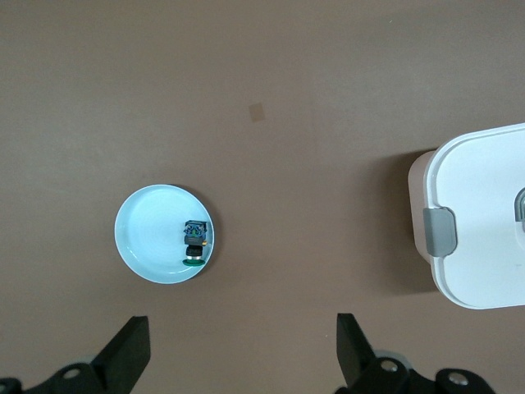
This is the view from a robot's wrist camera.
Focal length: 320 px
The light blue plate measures 7.2in across.
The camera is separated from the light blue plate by 23.2in.
